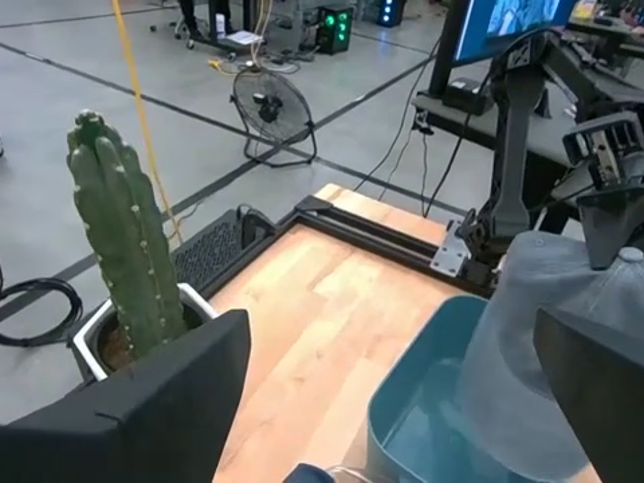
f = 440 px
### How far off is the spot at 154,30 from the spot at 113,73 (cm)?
~170 centimeters

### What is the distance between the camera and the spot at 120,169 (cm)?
~34 centimeters

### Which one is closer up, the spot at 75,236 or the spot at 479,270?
the spot at 479,270

